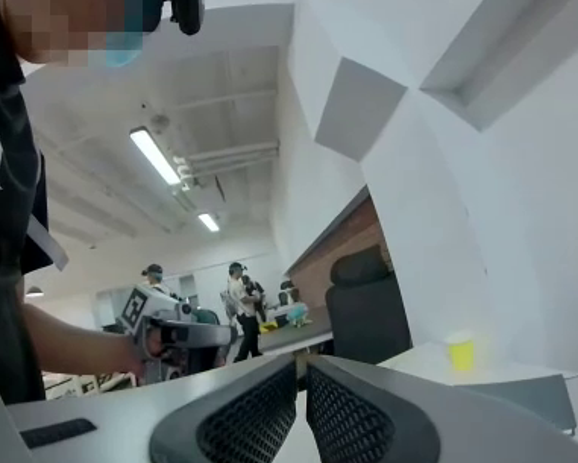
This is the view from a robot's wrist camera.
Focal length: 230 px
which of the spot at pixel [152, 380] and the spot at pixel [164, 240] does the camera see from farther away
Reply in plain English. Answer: Between the spot at pixel [164, 240] and the spot at pixel [152, 380], the one that lies farther from the camera is the spot at pixel [164, 240].
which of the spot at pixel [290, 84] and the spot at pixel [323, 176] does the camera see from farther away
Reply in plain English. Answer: Between the spot at pixel [323, 176] and the spot at pixel [290, 84], the one that lies farther from the camera is the spot at pixel [290, 84].
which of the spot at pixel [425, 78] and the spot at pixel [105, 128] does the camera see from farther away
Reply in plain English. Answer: Between the spot at pixel [105, 128] and the spot at pixel [425, 78], the one that lies farther from the camera is the spot at pixel [105, 128].
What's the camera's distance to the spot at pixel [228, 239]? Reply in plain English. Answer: In camera coordinates, the spot at pixel [228, 239] has a depth of 443 centimeters.
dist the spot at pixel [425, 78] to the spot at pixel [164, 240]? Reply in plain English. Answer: Measured in 3D, the distance from the spot at pixel [425, 78] to the spot at pixel [164, 240] is 480 centimeters.
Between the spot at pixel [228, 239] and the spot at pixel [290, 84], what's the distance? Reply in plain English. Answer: Measured point to point, the spot at pixel [228, 239] and the spot at pixel [290, 84] are 330 centimeters apart.
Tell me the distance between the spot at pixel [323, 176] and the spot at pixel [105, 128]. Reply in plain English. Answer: The Euclidean distance from the spot at pixel [323, 176] to the spot at pixel [105, 128] measures 250 centimeters.
